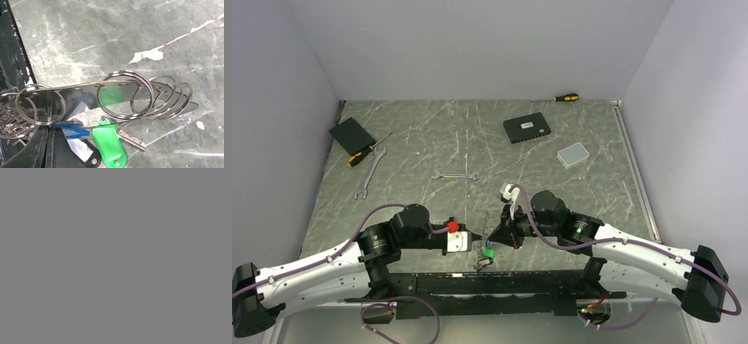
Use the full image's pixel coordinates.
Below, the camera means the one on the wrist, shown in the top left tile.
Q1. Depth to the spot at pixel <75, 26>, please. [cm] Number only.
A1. 33

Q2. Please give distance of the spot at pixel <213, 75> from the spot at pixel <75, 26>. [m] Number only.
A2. 0.15

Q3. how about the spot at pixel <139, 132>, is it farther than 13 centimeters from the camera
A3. yes

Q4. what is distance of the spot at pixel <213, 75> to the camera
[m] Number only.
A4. 0.28

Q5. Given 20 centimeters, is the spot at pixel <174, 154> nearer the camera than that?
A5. no

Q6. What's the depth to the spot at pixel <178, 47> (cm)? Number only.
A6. 29

